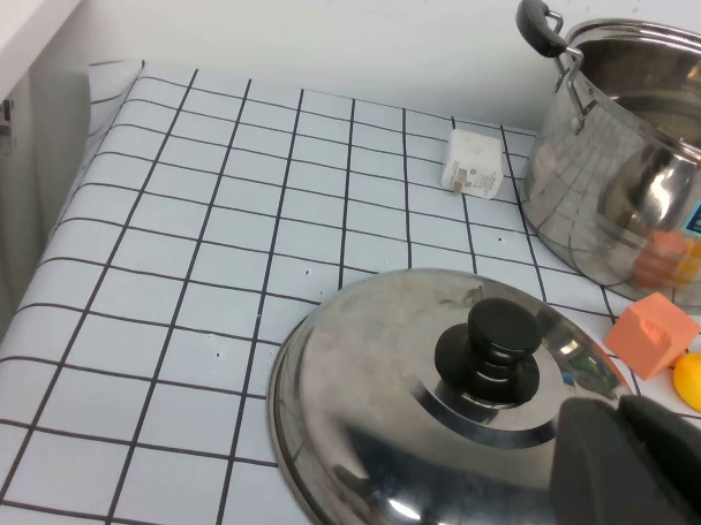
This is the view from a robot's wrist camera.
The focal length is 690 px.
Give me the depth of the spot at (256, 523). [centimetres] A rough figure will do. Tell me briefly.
Somewhere near 32 centimeters.
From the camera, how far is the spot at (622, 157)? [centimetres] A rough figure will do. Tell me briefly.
That's 45 centimeters.
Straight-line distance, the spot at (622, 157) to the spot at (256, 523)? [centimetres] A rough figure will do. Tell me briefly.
approx 32 centimeters
